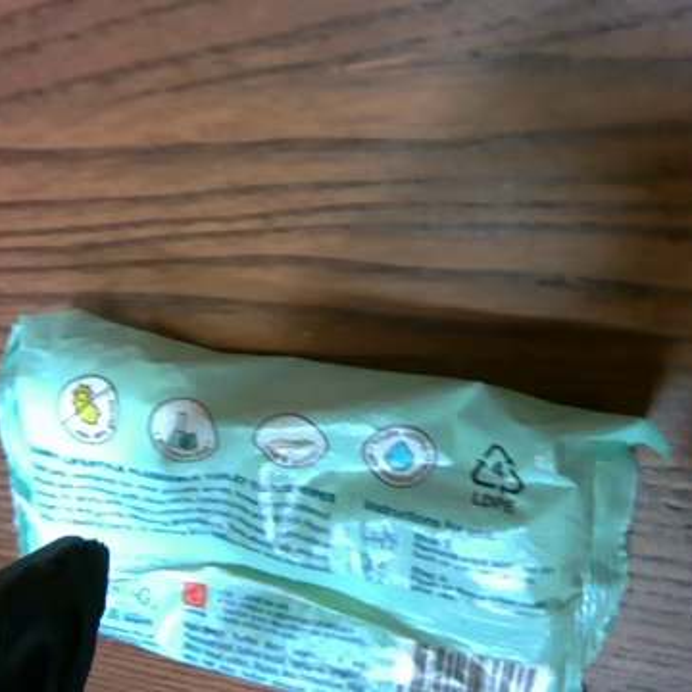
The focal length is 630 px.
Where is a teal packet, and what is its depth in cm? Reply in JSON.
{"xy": [358, 519], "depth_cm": 10.9}
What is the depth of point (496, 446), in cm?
10.2
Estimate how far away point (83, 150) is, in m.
0.126
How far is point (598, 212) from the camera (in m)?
0.102
